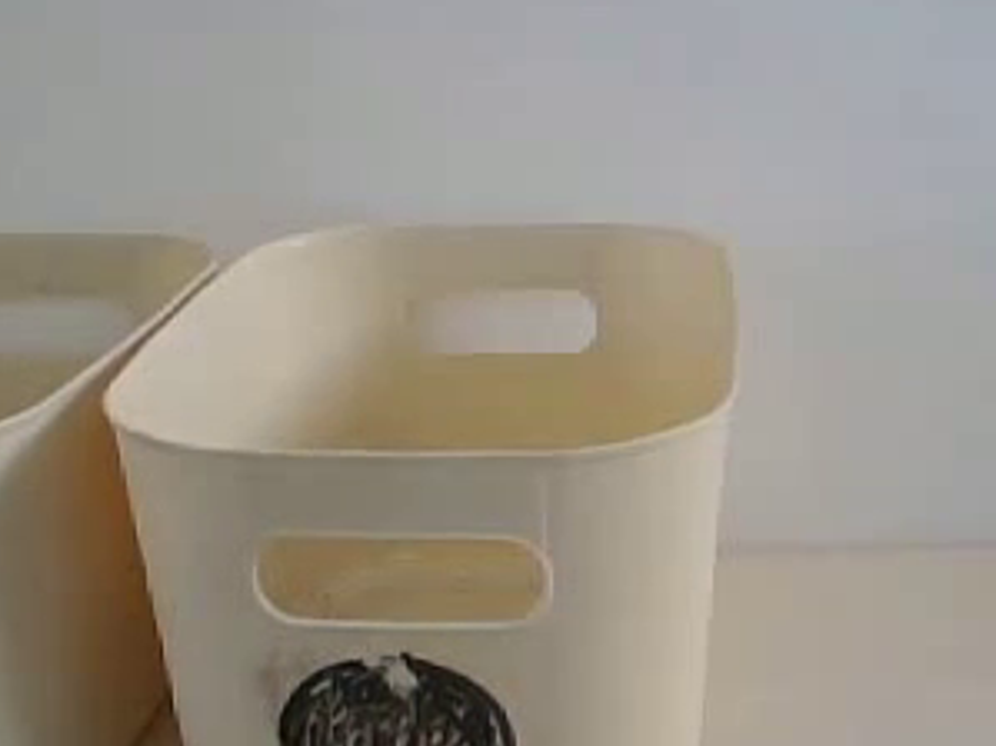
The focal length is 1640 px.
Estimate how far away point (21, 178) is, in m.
0.636
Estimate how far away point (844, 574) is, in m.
0.676
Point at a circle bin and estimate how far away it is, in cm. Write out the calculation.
Pixel: (368, 714)
Edge pixels: (144, 554), (714, 554)
Size in pixels = 714 − 144 = 570 px
Physical size ≈ 15.6 cm
Distance from the camera = focal length × physical size ÷ size in pixels = 1640 × 15.6 ÷ 570 = 44.9 cm
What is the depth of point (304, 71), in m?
0.610
